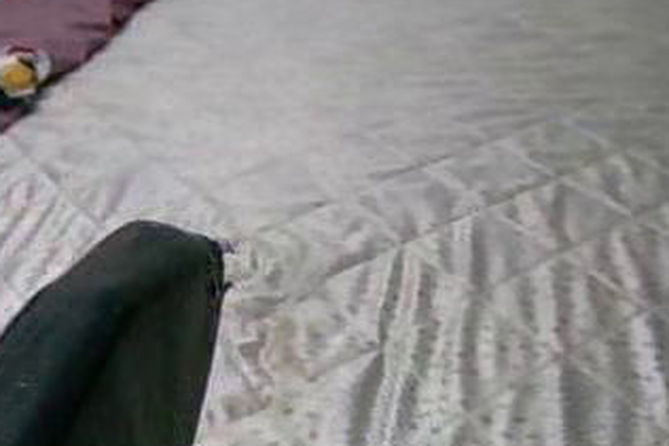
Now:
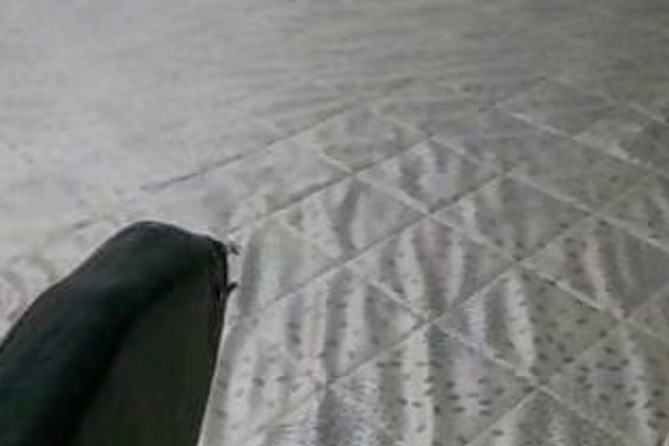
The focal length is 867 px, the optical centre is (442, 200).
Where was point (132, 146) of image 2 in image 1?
[351, 141]
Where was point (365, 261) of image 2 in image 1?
[581, 253]
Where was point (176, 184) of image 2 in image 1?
[398, 176]
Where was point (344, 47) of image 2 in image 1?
[530, 66]
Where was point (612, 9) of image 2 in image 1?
out of view
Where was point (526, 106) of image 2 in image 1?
out of view
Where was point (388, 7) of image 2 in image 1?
[566, 32]
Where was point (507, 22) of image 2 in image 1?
out of view
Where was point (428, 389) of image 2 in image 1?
[657, 367]
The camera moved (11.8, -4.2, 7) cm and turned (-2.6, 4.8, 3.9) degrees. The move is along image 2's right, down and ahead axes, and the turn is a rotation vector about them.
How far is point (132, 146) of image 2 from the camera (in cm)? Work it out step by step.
Same point in image 1: (351, 141)
Lens distortion: small
Without the rotation = (351, 141) rotated by (2.6, -4.8, -3.9) degrees = (271, 109)
Shift in x = 271 − 132 = 139 px
Pixels from centre = 271 − 442 = -171 px
Depth = (focal length × move right − pixels from centre × move ahead) ÷ shift = (867 × 11.8 − (-171) × 7) ÷ 139 = (10230.6 − (-1197)) ÷ 139 = 11427.6 ÷ 139 = 82.2 cm
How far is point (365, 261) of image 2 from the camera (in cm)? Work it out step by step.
Same point in image 1: (581, 253)
Lens distortion: small
Without the rotation = (581, 253) rotated by (2.6, -4.8, -3.9) degrees = (509, 206)
Shift in x = 509 − 365 = 144 px
Pixels from centre = 509 − 442 = 67 px
Depth = (focal length × move right − pixels from centre × move ahead) ÷ shift = (867 × 11.8 − 67 × 7) ÷ 144 = (10230.6 − 469) ÷ 144 = 9761.6 ÷ 144 = 67.8 cm
